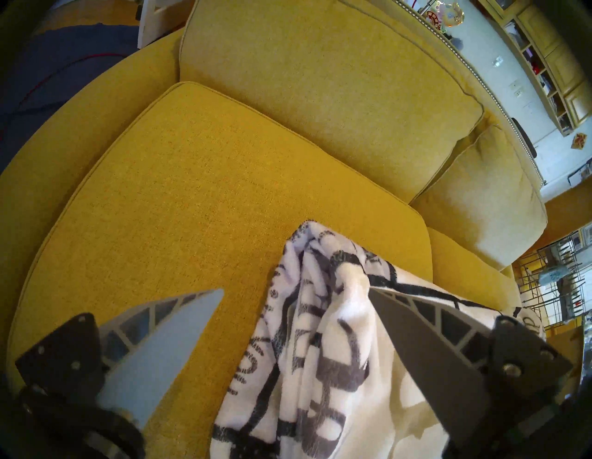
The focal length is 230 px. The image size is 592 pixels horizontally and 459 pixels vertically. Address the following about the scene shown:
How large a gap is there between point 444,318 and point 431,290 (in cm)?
25.4

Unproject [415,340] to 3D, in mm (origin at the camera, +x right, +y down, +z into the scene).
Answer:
(43, 40, 76)

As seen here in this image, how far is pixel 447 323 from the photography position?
71mm

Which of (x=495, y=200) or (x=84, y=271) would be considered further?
(x=495, y=200)

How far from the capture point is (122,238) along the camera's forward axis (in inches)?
7.91

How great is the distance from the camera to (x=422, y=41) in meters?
0.378

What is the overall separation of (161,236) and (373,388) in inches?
9.67

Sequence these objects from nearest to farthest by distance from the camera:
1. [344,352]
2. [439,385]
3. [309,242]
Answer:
[439,385] < [344,352] < [309,242]

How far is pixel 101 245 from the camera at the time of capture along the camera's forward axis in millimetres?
191

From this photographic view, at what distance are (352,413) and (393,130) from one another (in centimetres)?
46.8

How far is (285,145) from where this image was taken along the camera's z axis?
0.357 metres

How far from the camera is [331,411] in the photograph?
0.141 metres

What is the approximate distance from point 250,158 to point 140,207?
0.501ft

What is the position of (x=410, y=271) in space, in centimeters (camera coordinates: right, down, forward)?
(21.0, 7.5, 39.7)

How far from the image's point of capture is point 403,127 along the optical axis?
0.432m

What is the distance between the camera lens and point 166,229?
220 mm

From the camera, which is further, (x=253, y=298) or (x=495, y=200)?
(x=495, y=200)

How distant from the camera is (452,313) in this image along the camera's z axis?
7.2cm

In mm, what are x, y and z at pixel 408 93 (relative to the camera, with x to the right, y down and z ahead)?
(216, -262, 396)

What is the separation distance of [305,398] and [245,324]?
8.7 cm

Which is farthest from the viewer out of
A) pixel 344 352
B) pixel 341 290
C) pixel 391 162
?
pixel 391 162

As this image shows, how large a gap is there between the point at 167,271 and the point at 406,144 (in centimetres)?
49.0
